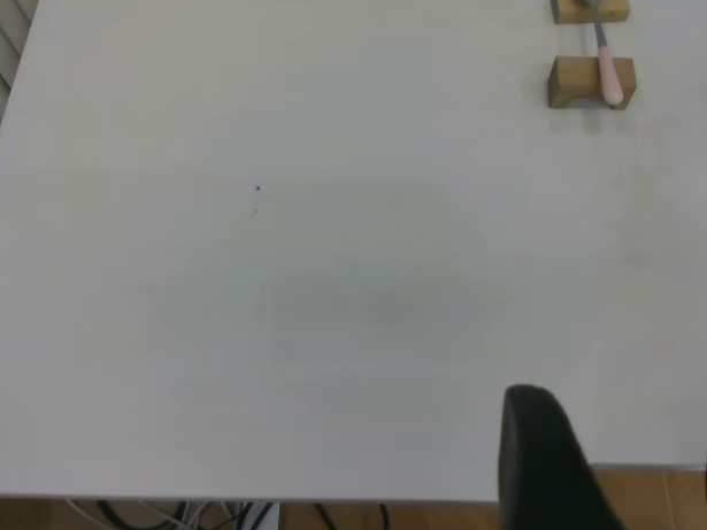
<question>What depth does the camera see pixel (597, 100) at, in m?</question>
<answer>approx. 0.581 meters</answer>
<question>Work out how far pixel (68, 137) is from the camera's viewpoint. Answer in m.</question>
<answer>approx. 0.586 meters</answer>
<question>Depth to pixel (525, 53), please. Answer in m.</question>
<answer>approx. 0.607 meters</answer>
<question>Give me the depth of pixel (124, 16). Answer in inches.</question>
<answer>approx. 25.3 inches</answer>
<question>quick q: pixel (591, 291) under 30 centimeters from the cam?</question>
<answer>no</answer>
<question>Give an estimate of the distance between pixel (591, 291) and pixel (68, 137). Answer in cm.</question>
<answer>approx. 43.0 centimeters</answer>
